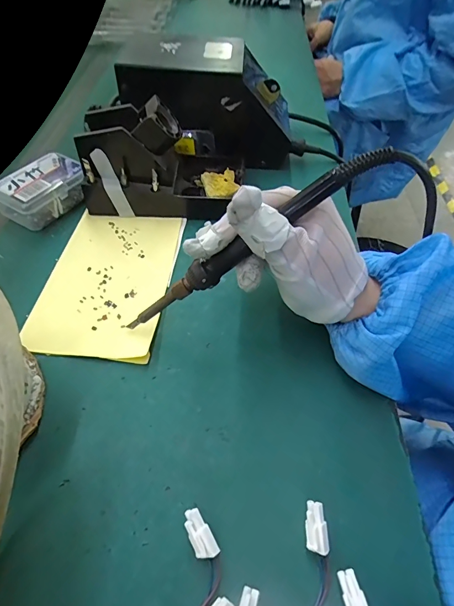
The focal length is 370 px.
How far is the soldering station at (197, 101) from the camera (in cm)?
42.2
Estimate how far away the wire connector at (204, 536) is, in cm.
20.2
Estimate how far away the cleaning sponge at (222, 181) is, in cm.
38.6
